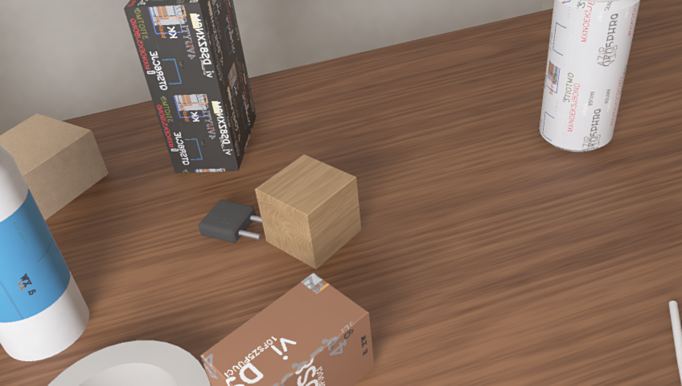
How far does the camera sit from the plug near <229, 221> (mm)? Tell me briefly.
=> The plug near <229, 221> sits 518 millimetres from the camera.
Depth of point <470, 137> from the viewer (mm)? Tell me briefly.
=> The z-distance from the camera to point <470, 137> is 604 millimetres.
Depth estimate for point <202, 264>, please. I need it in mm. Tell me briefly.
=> The camera sees point <202, 264> at a depth of 501 millimetres.
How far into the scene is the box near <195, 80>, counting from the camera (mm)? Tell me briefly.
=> The box near <195, 80> appears at a camera distance of 538 millimetres.
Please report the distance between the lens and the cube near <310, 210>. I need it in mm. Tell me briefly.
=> In camera coordinates, the cube near <310, 210> has a depth of 456 millimetres.
